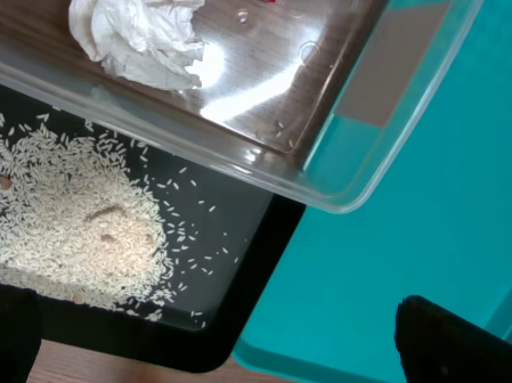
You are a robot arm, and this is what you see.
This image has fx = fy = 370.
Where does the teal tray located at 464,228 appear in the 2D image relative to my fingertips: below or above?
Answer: Above.
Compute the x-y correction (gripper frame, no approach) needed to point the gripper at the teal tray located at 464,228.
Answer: 0.239 m right; 0.130 m down.
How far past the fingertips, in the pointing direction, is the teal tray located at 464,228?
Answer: 0.233 m.
